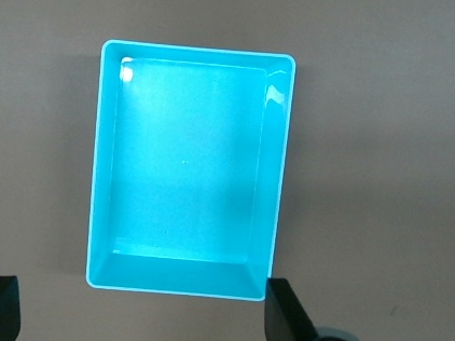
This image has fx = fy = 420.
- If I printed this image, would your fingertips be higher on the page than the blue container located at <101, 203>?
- no
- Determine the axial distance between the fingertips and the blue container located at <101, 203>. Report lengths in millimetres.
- approx. 424 millimeters
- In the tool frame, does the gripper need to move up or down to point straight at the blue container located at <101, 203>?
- down
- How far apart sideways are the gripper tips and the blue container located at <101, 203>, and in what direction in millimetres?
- 84 millimeters left
